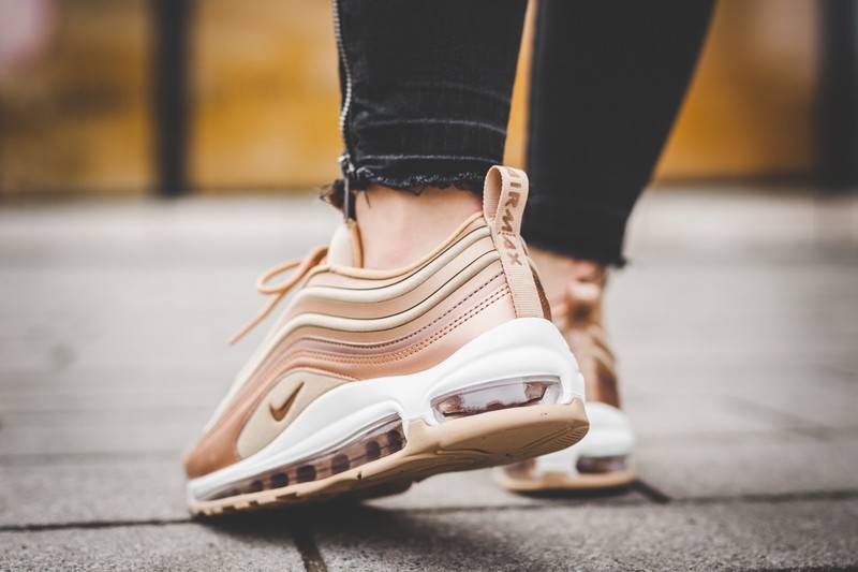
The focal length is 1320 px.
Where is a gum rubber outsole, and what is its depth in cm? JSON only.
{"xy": [429, 456], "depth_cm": 75.7}
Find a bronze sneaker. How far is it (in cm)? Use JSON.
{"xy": [394, 372], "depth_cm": 79.8}
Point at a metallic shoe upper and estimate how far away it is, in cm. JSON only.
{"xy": [372, 322], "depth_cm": 81.3}
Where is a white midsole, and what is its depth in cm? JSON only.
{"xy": [410, 395], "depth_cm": 77.6}
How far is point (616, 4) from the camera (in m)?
0.984
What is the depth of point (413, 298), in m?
0.800
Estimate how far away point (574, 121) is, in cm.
101.5
